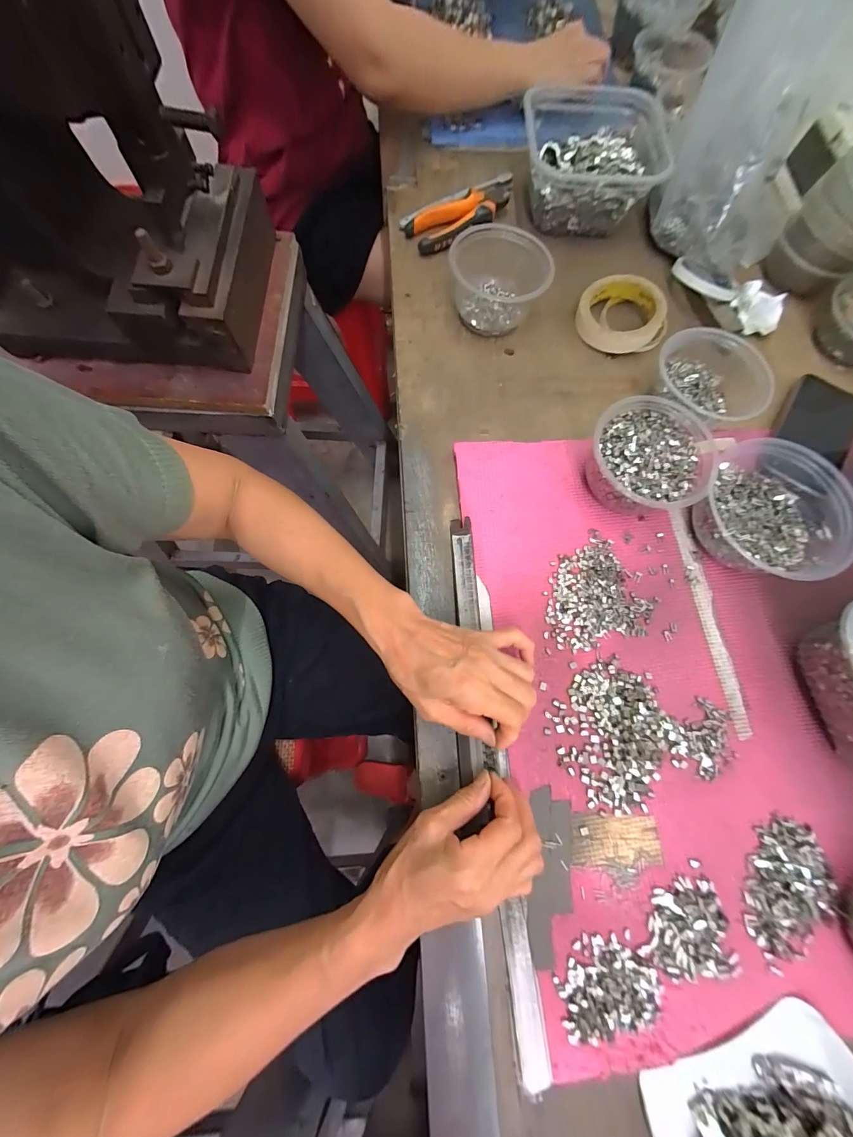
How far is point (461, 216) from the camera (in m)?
0.484
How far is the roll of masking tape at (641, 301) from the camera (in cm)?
46.1
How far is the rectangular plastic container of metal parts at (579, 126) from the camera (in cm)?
49.1
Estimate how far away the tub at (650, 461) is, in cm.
37.9
